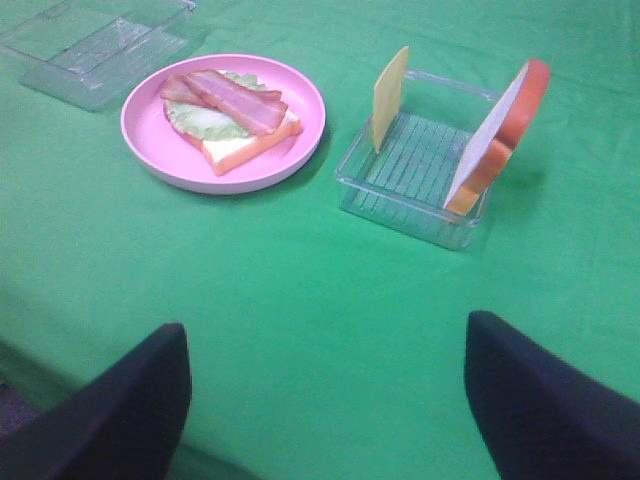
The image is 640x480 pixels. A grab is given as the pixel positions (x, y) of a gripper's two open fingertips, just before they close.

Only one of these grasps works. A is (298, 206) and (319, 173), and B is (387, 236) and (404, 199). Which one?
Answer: B

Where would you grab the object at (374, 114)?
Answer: [[331, 151], [384, 158]]

